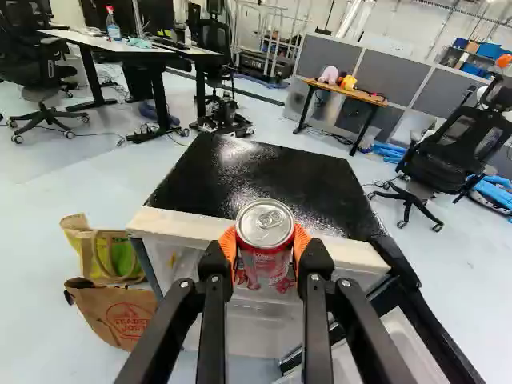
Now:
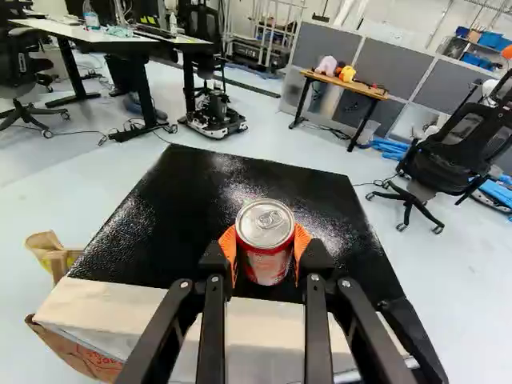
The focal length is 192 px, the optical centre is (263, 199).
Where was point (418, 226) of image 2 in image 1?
[418, 224]
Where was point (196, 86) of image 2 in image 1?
[206, 93]
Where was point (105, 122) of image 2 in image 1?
[121, 125]
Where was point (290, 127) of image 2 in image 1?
[294, 133]
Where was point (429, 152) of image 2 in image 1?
[425, 153]
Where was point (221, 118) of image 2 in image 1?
[229, 123]
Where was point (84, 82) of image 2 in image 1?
[102, 89]
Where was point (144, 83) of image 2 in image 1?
[160, 90]
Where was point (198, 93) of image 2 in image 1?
[208, 100]
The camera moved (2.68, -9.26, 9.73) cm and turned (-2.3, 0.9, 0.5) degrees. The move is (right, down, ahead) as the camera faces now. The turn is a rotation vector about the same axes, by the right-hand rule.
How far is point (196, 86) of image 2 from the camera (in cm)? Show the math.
In image 1: (206, 93)
Lens distortion: small
With the camera's turn undone = (206, 93) rotated by (2.3, -0.9, -0.5) degrees = (200, 83)
Parallax in x = 200 - 196 = 4 px, too small to triangulate
Estimated depth ~ 346.0 cm
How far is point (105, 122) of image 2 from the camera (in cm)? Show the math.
In image 1: (121, 125)
Lens distortion: small
With the camera's turn undone = (121, 125) rotated by (2.3, -0.9, -0.5) degrees = (113, 116)
Parallax in x = 113 - 105 = 8 px, too small to triangulate
Estimated depth ~ 202.2 cm
